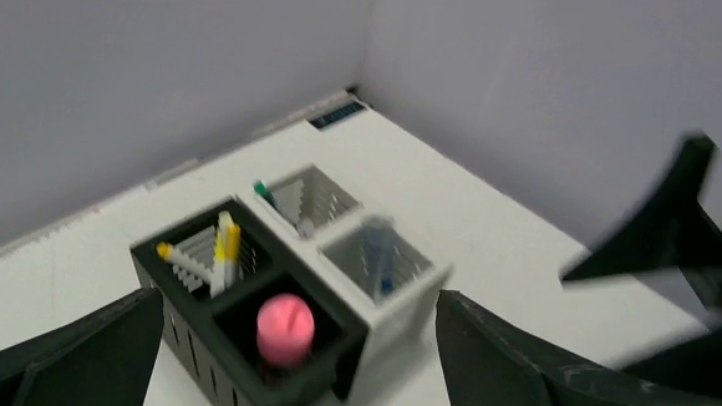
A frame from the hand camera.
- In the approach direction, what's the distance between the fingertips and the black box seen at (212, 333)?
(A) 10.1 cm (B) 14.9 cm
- A
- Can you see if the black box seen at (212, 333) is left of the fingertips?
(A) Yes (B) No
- A
